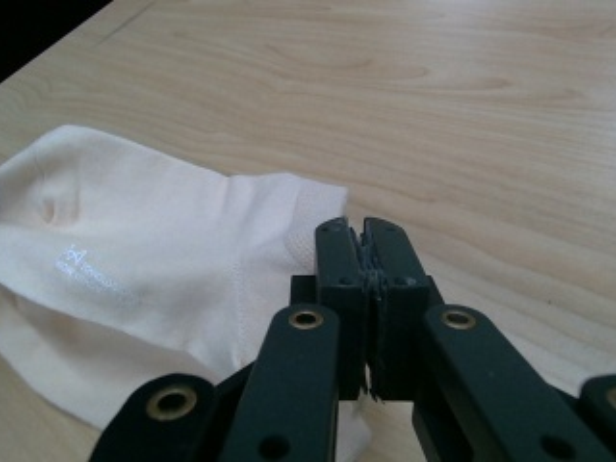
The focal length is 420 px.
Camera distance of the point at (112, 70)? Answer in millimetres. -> 388 millimetres
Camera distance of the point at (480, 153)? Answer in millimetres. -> 212 millimetres
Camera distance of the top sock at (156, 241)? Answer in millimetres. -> 158 millimetres
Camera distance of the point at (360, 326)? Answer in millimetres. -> 79 millimetres
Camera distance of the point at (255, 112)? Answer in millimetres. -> 286 millimetres
